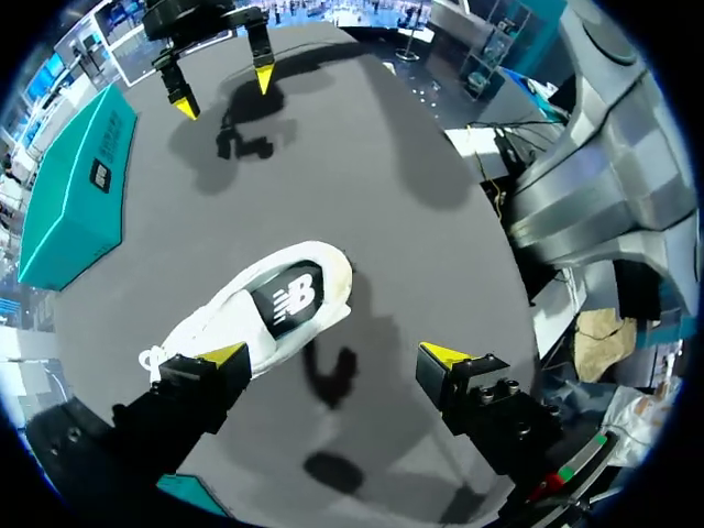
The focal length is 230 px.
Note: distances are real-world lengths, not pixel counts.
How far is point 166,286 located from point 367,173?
32.9cm

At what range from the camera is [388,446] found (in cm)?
23.9

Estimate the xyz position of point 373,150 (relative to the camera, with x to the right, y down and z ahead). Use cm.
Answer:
(4.4, -17.5, 32.7)

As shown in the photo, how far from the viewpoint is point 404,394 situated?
0.258 m

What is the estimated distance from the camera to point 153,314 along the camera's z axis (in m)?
0.241

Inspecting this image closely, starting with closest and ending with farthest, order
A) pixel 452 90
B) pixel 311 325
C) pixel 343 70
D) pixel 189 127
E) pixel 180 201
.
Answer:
pixel 311 325
pixel 180 201
pixel 189 127
pixel 343 70
pixel 452 90

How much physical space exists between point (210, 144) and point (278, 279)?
0.897 feet

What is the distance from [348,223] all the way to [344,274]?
0.132 metres

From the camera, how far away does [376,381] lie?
0.259 metres

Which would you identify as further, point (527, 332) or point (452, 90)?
point (452, 90)

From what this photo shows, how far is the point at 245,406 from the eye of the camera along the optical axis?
0.766ft

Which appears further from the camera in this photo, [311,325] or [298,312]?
[298,312]

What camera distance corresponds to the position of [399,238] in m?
0.300

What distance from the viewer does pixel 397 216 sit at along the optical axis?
30.7cm

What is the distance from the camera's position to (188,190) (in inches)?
11.17

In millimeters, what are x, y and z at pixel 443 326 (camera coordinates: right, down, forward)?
(131, 83, 281)

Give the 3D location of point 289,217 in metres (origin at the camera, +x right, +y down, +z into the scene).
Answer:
(-0.071, -0.060, 0.291)

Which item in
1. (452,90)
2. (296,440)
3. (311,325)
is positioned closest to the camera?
(311,325)

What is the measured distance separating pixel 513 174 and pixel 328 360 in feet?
2.806

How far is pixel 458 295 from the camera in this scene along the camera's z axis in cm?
29.2

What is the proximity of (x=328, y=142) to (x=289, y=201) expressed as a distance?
117 mm

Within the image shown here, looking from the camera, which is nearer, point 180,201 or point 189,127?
point 180,201

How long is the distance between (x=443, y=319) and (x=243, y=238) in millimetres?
282
